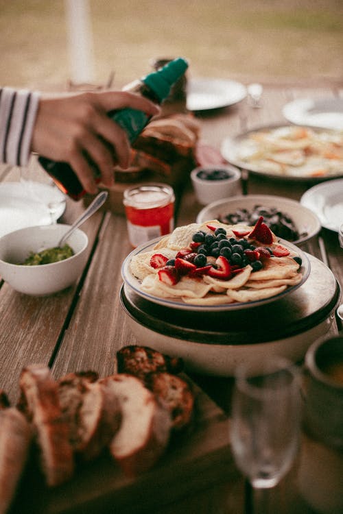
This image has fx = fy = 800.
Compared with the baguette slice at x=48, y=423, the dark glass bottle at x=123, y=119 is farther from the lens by 23.7 cm.
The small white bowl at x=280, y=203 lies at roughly 139.3 cm from the camera.
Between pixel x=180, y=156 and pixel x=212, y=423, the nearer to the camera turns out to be pixel x=212, y=423.
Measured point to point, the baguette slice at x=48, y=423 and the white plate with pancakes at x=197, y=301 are 24.6 cm apart.
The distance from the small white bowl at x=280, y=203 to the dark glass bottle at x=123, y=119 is 41.4 cm.
